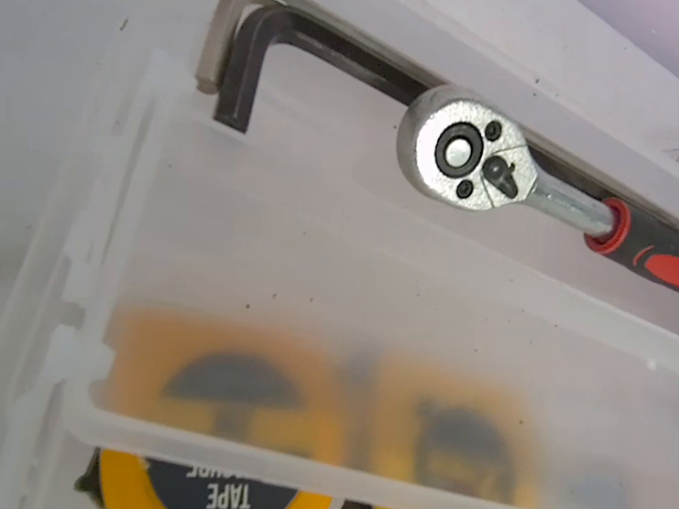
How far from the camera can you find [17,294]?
22.6cm

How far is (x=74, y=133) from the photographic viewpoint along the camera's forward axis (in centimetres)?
25.1

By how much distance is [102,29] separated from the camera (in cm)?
26.8

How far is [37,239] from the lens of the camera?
23.4cm

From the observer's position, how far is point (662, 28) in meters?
0.446

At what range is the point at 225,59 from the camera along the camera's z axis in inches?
6.64

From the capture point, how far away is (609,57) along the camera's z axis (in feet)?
1.397

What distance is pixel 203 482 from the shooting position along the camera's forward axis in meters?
0.162

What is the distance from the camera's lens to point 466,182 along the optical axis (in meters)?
0.160
